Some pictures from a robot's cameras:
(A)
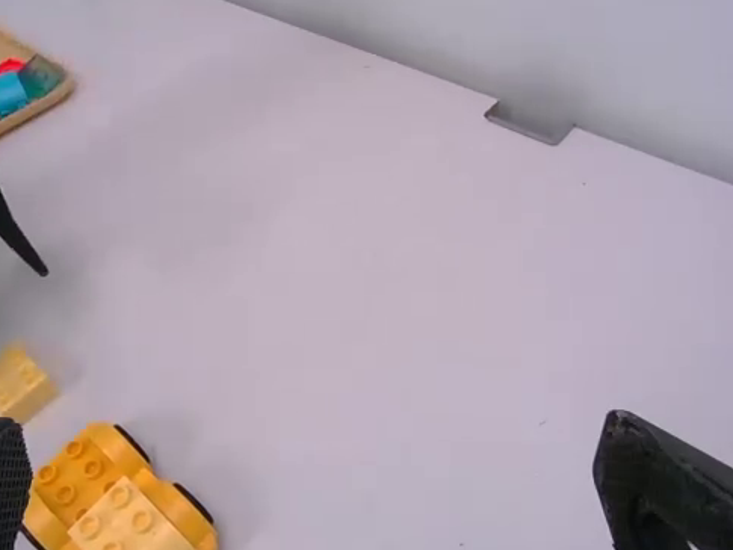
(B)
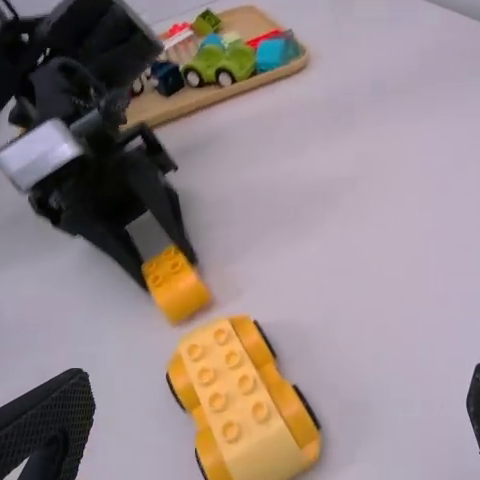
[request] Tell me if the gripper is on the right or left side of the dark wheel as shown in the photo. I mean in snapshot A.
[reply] right
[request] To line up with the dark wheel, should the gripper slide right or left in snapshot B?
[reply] right
